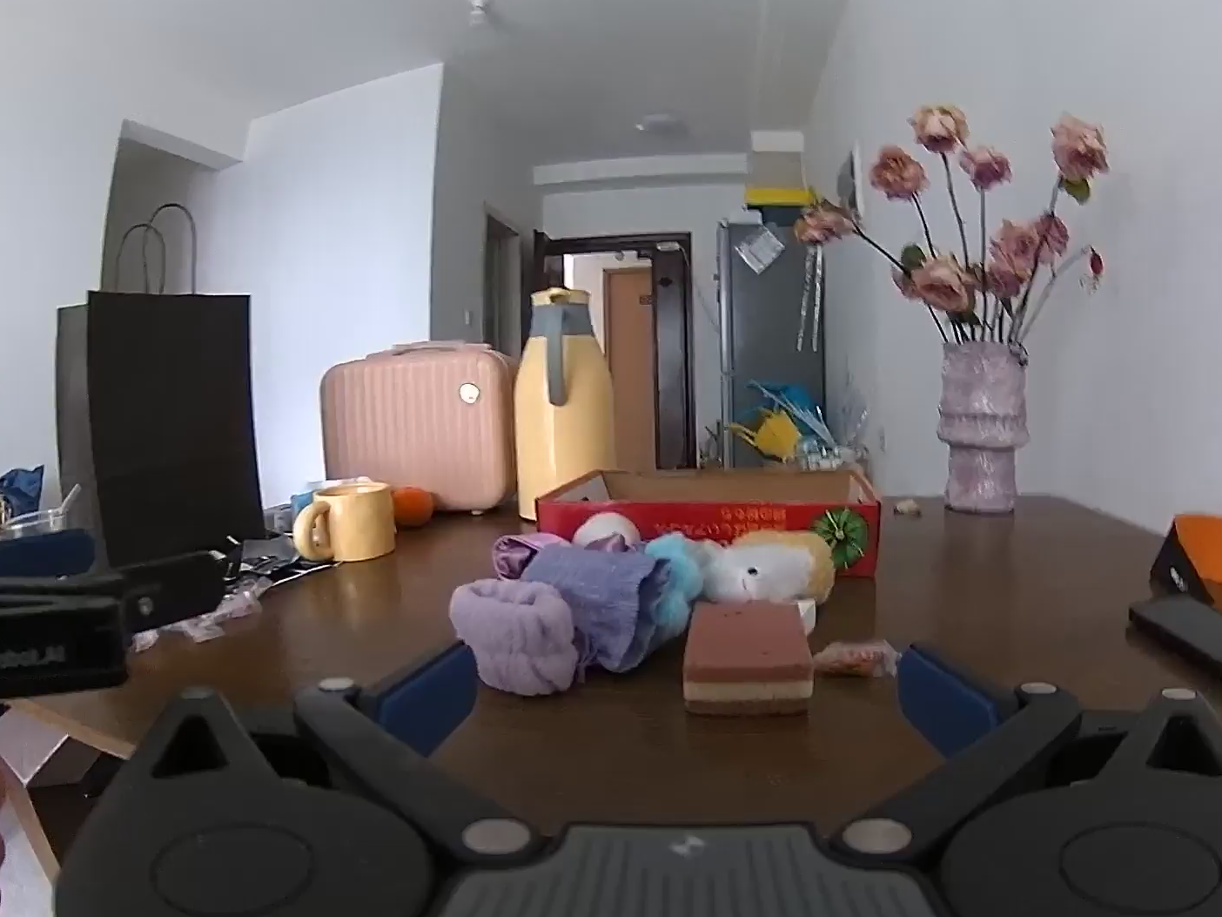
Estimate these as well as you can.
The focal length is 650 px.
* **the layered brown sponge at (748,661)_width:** 0.07 m
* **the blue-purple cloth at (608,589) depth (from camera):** 0.41 m
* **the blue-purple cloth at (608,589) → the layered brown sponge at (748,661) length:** 0.11 m
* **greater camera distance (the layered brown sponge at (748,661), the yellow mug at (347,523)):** the yellow mug
